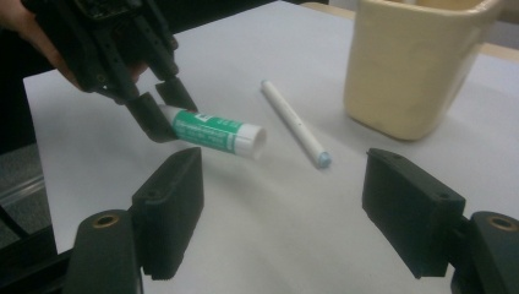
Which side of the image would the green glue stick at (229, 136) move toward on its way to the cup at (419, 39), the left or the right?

Right.

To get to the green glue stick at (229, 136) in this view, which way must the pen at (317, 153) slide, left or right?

Left.

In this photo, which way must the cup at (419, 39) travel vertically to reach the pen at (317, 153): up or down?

Down.

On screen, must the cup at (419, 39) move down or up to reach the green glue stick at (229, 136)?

Down.

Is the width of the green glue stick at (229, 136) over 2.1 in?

No.

